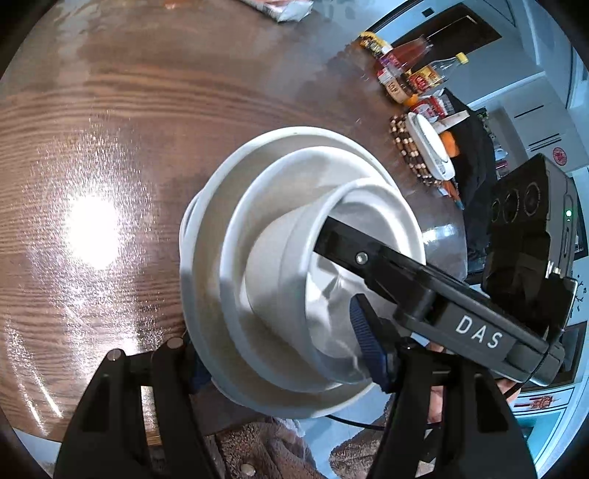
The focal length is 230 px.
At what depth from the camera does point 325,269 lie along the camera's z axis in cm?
14.1

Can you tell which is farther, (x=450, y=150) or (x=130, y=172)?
(x=450, y=150)

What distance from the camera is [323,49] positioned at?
0.313m

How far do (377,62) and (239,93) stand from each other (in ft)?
1.610

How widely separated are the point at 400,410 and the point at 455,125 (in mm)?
711

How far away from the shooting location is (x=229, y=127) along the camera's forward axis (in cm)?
16.7

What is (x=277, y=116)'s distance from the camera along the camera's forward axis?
7.87 inches

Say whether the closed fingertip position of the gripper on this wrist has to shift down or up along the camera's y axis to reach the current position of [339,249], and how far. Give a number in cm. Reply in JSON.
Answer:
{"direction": "up", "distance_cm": 3.1}

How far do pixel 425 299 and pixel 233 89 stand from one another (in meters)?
0.226

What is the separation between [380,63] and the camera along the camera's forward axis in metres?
0.422

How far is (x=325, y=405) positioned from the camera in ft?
0.274

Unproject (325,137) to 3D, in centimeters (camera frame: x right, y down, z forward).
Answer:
(1.5, -5.2, 10.6)

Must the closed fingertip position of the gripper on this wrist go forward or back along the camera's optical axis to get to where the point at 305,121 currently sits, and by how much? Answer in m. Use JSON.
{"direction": "forward", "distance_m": 0.091}

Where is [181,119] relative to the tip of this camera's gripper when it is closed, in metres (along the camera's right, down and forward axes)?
(-0.090, -0.130, 0.013)

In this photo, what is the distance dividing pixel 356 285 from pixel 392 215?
1.94 inches

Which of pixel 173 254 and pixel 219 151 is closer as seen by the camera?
pixel 173 254

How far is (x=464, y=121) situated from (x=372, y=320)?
0.680 metres

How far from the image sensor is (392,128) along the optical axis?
352 millimetres

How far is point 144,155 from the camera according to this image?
123mm

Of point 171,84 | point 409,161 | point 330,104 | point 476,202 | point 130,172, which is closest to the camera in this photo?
point 130,172

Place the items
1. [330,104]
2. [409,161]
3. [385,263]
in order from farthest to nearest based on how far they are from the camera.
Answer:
[409,161], [330,104], [385,263]

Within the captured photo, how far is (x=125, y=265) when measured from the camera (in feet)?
0.345

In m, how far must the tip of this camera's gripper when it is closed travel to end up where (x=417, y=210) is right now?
0.291

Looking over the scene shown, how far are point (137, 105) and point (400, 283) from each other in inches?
8.20

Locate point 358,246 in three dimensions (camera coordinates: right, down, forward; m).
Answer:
(0.026, 0.002, 0.092)

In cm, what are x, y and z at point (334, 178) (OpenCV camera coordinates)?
(2.0, -3.3, 11.4)

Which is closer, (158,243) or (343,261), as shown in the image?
(343,261)
